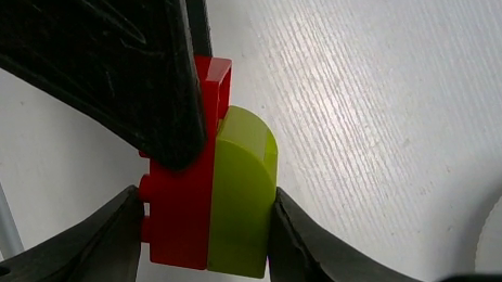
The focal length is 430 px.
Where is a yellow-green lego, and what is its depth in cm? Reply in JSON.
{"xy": [246, 156], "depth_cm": 12.2}
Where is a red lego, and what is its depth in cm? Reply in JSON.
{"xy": [178, 196], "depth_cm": 12.9}
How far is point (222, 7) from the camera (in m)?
0.299
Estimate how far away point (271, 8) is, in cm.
29.7
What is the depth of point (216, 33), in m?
0.299
